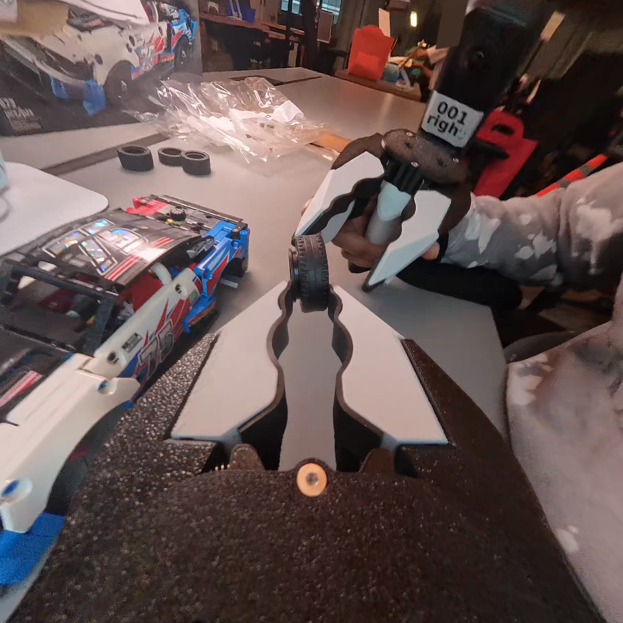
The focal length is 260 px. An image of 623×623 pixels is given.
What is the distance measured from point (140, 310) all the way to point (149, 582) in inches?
6.46

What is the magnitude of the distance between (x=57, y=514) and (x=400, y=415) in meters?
0.18

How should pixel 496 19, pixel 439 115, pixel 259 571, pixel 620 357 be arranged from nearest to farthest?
pixel 259 571 → pixel 496 19 → pixel 620 357 → pixel 439 115

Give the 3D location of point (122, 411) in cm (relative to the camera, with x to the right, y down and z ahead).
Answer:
(-12.5, 6.6, 17.3)

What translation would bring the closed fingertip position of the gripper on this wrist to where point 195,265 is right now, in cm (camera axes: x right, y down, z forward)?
(-9.3, -2.2, 5.8)

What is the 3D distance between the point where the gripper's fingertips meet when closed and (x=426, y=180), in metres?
0.13

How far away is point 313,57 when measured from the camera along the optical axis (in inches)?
98.26

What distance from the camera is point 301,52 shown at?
3.84 metres

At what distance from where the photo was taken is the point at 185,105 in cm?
49.3

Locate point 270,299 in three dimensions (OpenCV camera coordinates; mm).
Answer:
(-18, -6, 117)

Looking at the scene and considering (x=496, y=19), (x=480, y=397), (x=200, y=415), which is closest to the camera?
(x=200, y=415)

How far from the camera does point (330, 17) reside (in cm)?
370.3

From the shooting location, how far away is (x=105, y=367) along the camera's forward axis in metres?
0.15

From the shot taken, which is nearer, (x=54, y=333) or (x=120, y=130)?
(x=54, y=333)

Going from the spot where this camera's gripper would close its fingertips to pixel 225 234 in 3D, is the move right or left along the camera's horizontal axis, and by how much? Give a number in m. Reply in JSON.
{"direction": "left", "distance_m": 0.081}

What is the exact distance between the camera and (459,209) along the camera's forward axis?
18.3cm

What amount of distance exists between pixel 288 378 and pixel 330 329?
67 mm

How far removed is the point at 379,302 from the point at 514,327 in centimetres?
23.1

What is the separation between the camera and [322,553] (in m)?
0.04

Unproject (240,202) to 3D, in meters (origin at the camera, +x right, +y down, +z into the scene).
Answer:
(-0.104, -0.160, 0.384)

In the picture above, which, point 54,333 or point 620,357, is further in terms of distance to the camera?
point 620,357

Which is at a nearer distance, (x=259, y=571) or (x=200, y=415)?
(x=259, y=571)

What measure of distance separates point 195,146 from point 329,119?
0.41 metres

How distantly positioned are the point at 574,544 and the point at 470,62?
285 mm

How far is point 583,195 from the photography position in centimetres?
27.1

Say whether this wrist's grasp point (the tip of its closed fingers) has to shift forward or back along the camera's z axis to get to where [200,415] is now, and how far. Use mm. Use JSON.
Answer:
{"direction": "back", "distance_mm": 85}

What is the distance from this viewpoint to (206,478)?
0.05 metres
